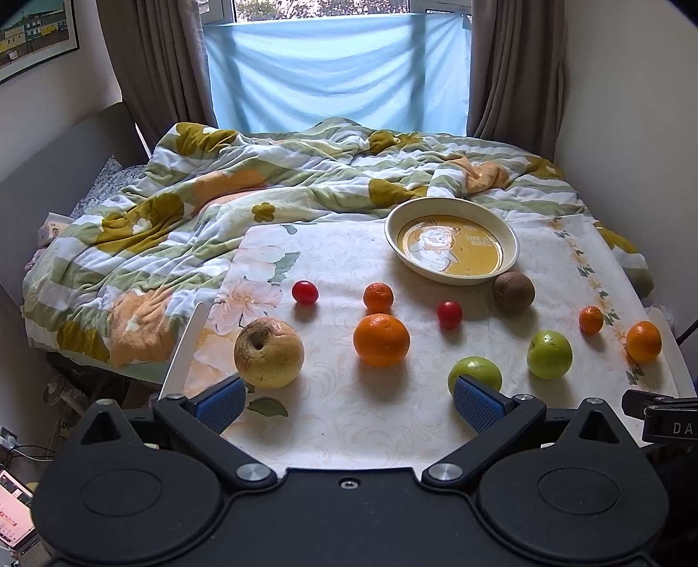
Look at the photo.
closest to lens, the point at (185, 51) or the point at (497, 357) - The point at (497, 357).
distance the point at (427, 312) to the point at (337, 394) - 14.4 centimetres.
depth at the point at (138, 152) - 122.6 centimetres.
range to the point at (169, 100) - 110.0 centimetres.
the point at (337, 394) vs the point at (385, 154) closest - The point at (337, 394).
